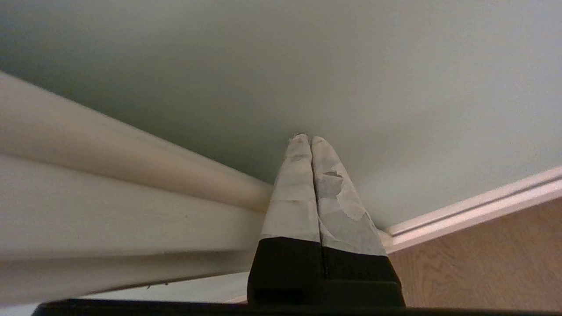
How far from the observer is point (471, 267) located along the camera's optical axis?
26.24 inches

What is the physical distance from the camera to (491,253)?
0.660m

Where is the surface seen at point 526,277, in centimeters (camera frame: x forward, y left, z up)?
(62.5, -53.9, -26.3)

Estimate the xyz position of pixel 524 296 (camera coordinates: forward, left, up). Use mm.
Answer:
(617, -526, -301)

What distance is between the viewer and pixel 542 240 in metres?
0.635

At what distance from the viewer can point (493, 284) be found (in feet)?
2.108

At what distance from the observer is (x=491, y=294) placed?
25.11 inches

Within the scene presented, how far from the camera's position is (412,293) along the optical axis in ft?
2.280

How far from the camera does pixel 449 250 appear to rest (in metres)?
0.693

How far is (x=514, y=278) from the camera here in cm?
63.2

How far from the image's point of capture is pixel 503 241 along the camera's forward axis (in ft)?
2.163
